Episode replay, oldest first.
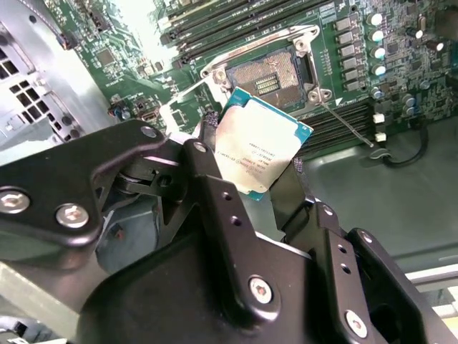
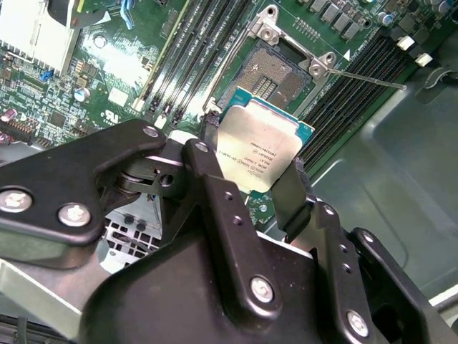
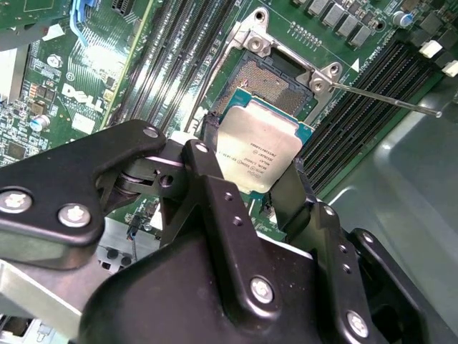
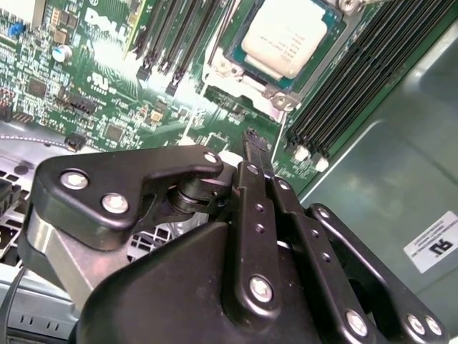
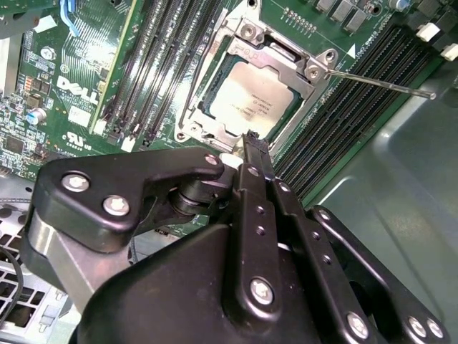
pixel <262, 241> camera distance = 3.1 in.
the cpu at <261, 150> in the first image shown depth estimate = 5.8 in.
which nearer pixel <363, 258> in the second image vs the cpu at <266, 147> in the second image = Pixel <363, 258> in the second image.
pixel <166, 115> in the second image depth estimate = 8.9 in.
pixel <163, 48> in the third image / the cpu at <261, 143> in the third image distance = 3.2 in.
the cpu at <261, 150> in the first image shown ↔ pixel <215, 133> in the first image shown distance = 1.1 in.
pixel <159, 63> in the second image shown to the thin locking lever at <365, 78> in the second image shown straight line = 6.3 in.
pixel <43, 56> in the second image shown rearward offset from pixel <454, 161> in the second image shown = 1.4 in.
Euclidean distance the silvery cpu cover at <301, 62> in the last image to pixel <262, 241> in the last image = 5.1 in.
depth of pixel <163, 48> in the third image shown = 6.4 in.
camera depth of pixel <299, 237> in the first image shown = 4.6 in.
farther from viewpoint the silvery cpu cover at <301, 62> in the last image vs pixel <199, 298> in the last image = The silvery cpu cover at <301, 62> in the last image.
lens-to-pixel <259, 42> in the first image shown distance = 9.0 in.
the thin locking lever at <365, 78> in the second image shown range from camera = 8.7 in.
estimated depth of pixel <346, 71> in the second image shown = 8.5 in.
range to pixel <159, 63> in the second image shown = 8.3 in.
